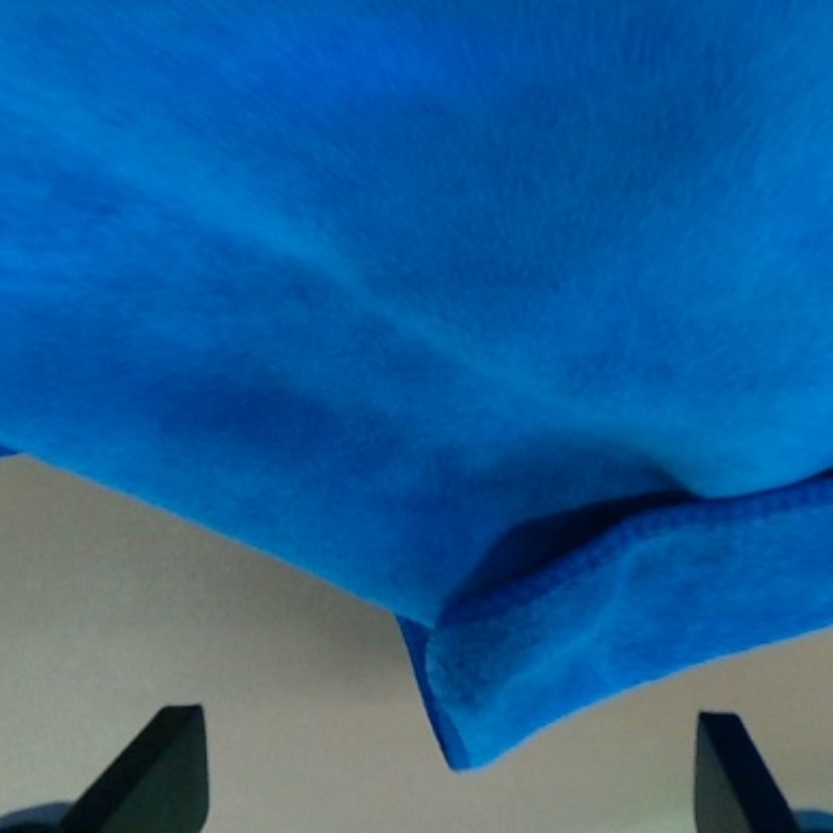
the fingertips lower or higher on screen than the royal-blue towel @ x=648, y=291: Lower.
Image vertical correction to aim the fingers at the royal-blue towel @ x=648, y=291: Up.
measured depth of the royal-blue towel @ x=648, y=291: 0.14 m.
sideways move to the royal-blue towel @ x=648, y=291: 0.03 m to the right.
